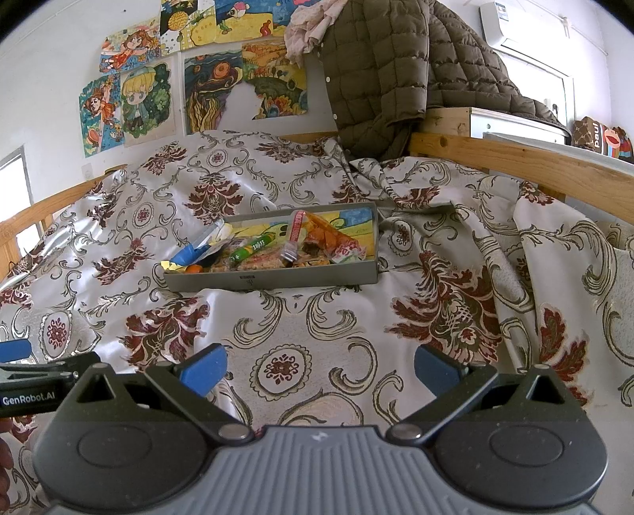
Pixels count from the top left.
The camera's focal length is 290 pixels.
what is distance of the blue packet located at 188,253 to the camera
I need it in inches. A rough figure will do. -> around 21 in
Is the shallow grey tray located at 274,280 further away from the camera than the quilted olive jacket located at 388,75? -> no
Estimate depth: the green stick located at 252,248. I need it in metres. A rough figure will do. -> around 0.47 m
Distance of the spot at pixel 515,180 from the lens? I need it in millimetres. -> around 369 mm
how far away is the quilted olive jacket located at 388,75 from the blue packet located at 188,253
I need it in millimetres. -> around 674 mm
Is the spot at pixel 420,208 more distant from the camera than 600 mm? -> no
